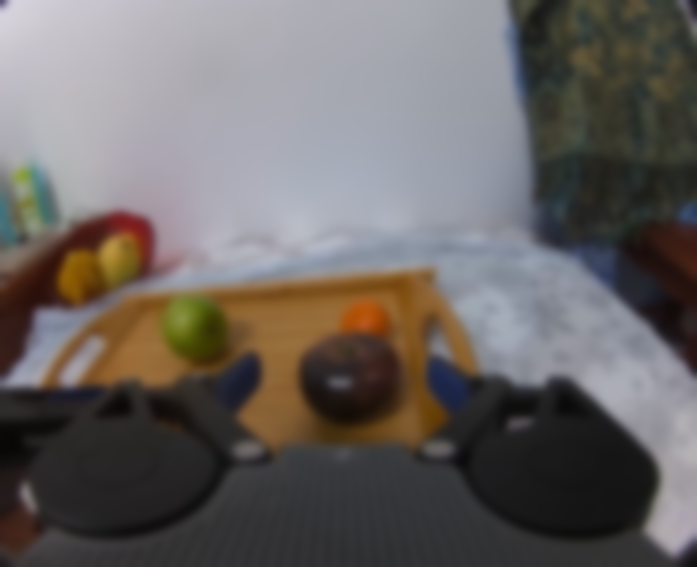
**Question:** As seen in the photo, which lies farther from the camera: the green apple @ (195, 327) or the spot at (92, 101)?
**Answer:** The spot at (92, 101), I'd say.

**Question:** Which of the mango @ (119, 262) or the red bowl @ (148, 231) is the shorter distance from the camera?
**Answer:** The mango sits closer.

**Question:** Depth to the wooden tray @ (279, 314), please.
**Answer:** Close to 12.4 inches.

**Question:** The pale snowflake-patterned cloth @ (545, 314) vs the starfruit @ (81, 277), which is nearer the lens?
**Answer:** The pale snowflake-patterned cloth.

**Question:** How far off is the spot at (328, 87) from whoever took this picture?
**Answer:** That's 20.0 inches.

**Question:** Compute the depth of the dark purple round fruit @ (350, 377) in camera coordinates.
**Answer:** Its depth is about 7.0 inches.

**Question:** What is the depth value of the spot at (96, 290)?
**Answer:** Somewhere near 14.7 inches.

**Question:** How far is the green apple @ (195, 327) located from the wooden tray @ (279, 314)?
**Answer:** My estimate is 3.8 inches.

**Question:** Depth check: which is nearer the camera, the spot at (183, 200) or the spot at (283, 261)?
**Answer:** Pretty sure it's the spot at (283, 261).

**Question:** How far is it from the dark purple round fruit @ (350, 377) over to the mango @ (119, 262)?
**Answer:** roughly 15.7 inches

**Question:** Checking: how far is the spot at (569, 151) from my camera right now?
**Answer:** Estimated at 16.0 inches.

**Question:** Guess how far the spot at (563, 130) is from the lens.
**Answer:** Approximately 16.3 inches.

